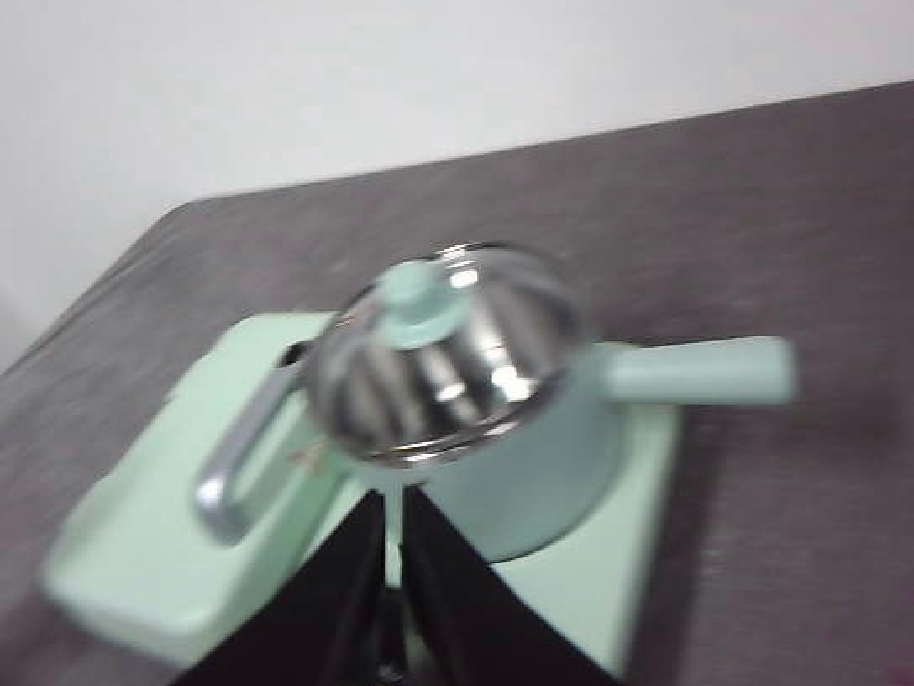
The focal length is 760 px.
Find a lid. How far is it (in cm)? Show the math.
Location: (461, 342)
Edges: (314, 416), (568, 289)
Size in the image = sqrt((568 - 314)^2 + (416 - 289)^2) = 284 px
True size ≈ 14.7 cm
Depth = focal length * true size / size in the image = 760 * 14.7 / 284 = 39.3 cm
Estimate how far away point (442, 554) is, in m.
0.097
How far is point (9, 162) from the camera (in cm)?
124.5
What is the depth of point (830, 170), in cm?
60.1
